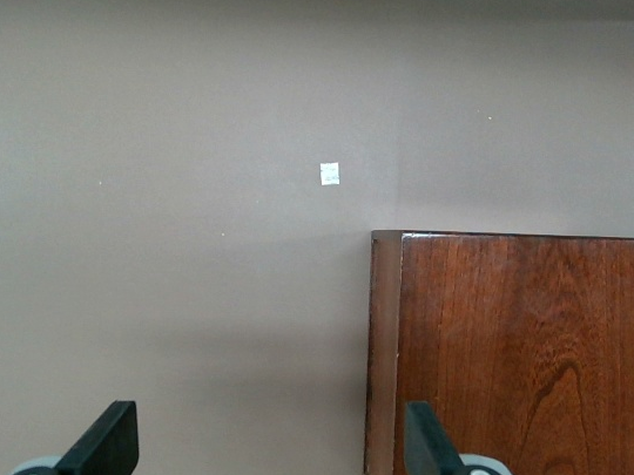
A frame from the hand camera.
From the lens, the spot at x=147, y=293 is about sixty-two centimetres away.
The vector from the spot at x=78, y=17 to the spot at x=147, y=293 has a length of thirty-nine centimetres.
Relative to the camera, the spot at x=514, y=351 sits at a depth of forty-two centimetres.
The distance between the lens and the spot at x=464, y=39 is sixty-two centimetres.
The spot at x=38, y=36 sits sixty-one centimetres from the camera.
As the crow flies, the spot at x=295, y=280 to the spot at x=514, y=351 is thirty centimetres.
